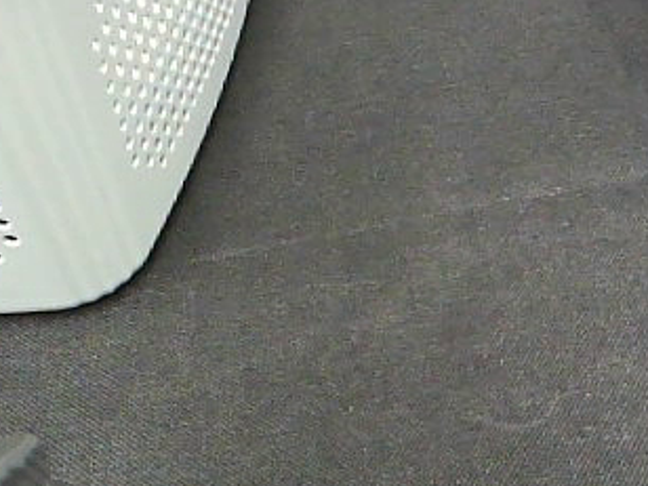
Give me the range from the camera to the spot at (257, 213).
Answer: 45.2 cm
Point to a perforated grey basket, then give the depth in centimetres. Answer "N/A" if you can't see it.
Answer: (49, 135), 35.7 cm
